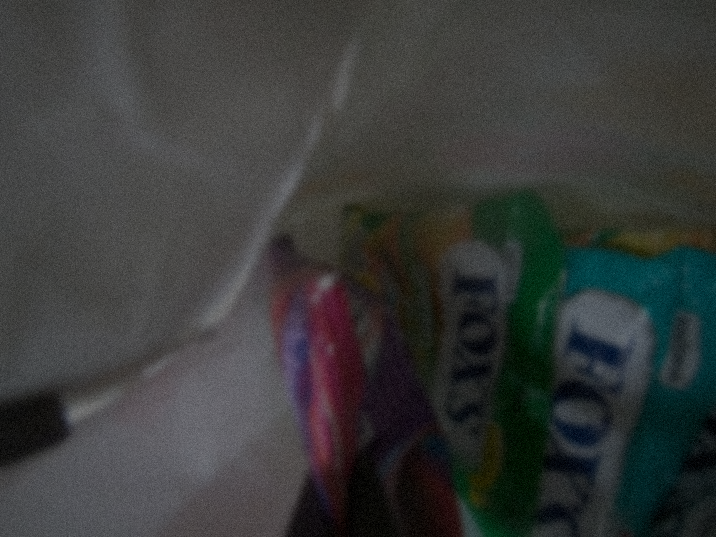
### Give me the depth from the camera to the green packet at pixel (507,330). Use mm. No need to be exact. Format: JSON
{"value_mm": 131}

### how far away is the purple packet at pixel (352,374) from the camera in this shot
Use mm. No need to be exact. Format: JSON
{"value_mm": 78}

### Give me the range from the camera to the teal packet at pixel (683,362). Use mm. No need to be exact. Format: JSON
{"value_mm": 113}

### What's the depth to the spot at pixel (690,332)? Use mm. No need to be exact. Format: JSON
{"value_mm": 112}

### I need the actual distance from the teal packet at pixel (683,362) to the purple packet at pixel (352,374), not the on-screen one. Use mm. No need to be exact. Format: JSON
{"value_mm": 107}

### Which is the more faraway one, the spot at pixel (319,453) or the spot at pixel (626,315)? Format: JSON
{"value": "spot at pixel (626,315)"}

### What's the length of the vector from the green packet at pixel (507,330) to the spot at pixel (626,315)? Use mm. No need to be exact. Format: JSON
{"value_mm": 36}

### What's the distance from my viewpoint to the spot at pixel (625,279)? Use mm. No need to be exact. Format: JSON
{"value_mm": 119}

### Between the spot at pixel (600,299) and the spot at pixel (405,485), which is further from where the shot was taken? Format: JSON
{"value": "spot at pixel (600,299)"}

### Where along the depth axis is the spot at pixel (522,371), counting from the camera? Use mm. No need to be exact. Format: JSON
{"value_mm": 131}

